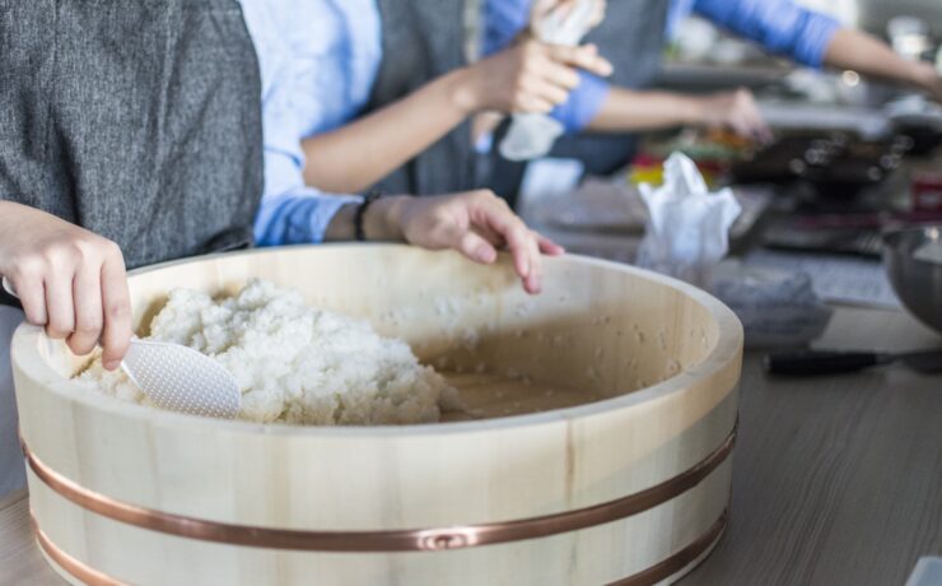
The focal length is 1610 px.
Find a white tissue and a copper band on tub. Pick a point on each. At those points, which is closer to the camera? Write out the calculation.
White tissue: at (686, 223), depth ≈ 177.0 cm
Copper band on tub: at (379, 536), depth ≈ 118.1 cm
Comparison: 118.1 < 177.0
Closer: copper band on tub
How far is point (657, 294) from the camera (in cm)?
150.4
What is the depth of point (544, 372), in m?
1.63
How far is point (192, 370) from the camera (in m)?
1.36
